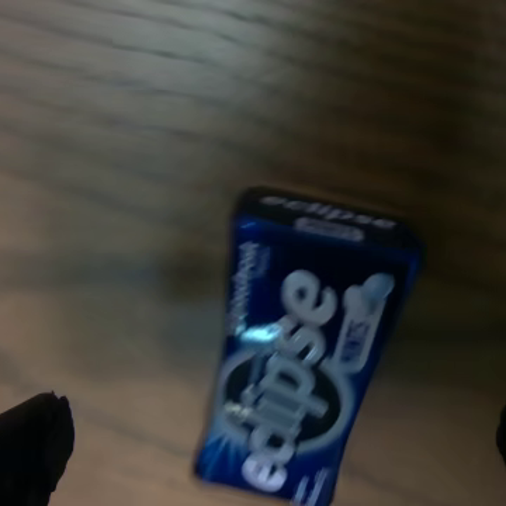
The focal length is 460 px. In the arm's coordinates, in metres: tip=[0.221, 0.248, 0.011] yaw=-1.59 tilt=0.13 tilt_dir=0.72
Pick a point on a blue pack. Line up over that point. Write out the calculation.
Blue pack: pixel (307, 345)
Going straight down, the gripper lands at: (294, 375)
Offset right in the picture ≈ 0.002 m
Offset up in the picture ≈ 0.008 m
Picture right, in the arm's axes = (cos(yaw), sin(yaw)) = (cos(-1.59), sin(-1.59)) = (-0.019, -1.000)
Picture up, in the arm's axes = (-sin(yaw), cos(yaw)) = (1.000, -0.019)
Move = offset right * picture right + offset up * picture up = 0.002 * (-0.019, -1.000) + 0.008 * (1.000, -0.019) = (0.008, -0.002) m
Target = tip + move = (0.221, 0.248) + (0.008, -0.002) = (0.229, 0.246) m
Length of the move = sqrt(0.008^2 + (-0.002)^2) = 0.008 m
Lined up before moving (within 0.02 m)? 0.008 < 0.02, so yes
